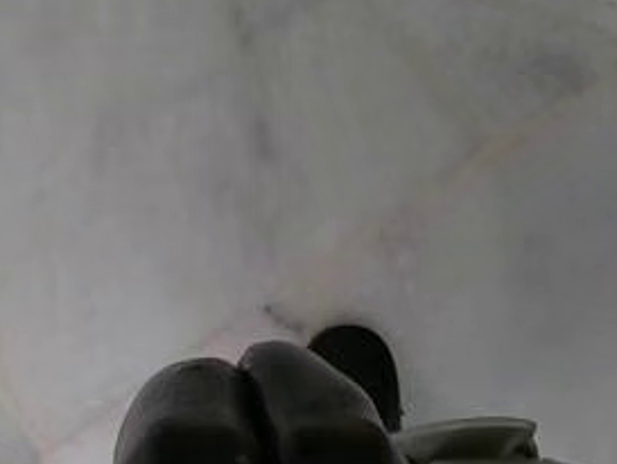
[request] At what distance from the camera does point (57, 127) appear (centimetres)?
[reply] It's 65.5 centimetres away.
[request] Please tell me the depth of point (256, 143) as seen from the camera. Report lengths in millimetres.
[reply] Depth: 659 millimetres.
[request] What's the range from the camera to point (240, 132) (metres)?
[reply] Approximately 0.659 metres.
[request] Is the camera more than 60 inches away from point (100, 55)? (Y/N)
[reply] N
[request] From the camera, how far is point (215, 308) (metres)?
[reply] Looks like 0.646 metres.
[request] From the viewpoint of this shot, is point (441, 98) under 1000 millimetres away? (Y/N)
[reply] Y
